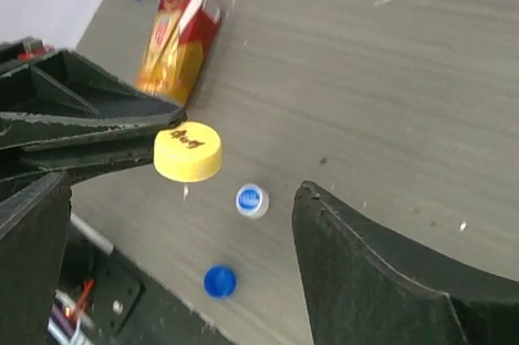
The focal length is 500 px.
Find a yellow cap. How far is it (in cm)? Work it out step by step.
Pixel: (188, 149)
Opposite edges: (154, 152), (221, 152)
Apparent span = 221 - 154 = 67 px
Physical span ~ 2.9 cm
Depth = focal length * physical span / apparent span = 500 * 2.9 / 67 = 21.6 cm
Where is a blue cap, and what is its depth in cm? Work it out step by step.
Pixel: (219, 281)
Opposite edges: (220, 266), (220, 298)
Apparent span = 298 - 266 = 32 px
Physical span ~ 3.1 cm
Depth = focal length * physical span / apparent span = 500 * 3.1 / 32 = 48.4 cm
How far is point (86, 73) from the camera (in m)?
0.258
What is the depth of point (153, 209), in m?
0.582
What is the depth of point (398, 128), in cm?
45.9
